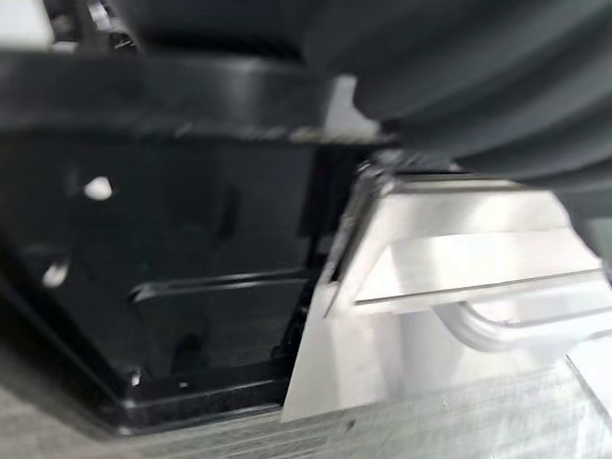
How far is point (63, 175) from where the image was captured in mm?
92

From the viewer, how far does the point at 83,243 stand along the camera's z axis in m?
0.125

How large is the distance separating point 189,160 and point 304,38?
0.168ft

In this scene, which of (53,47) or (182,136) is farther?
(182,136)

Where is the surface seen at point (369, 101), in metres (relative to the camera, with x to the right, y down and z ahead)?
(0.014, -0.035, 0.071)

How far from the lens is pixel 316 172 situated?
0.372 ft

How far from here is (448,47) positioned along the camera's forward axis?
0.051 meters

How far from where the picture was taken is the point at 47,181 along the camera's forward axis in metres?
0.094

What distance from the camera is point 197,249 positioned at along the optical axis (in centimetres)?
14.1

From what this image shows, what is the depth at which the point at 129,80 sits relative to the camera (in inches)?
2.54

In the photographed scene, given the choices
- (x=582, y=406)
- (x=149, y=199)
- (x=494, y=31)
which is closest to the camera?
(x=494, y=31)

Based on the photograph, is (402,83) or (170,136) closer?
(402,83)

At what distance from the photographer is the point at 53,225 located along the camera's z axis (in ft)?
0.396

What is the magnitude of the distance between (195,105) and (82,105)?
0.025m

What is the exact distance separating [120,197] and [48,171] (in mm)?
22

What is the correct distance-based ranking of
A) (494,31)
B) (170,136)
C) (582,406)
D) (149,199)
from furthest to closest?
(582,406), (149,199), (170,136), (494,31)

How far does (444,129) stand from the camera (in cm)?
6.4

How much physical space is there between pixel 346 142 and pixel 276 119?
2.7 centimetres

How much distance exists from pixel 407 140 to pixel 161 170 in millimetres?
77

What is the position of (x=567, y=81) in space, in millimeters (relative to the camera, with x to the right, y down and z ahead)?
(40, -26, 45)

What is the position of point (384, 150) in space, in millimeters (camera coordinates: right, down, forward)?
(26, -34, 101)

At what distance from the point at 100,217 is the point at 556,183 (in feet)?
0.479

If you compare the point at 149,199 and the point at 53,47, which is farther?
the point at 149,199
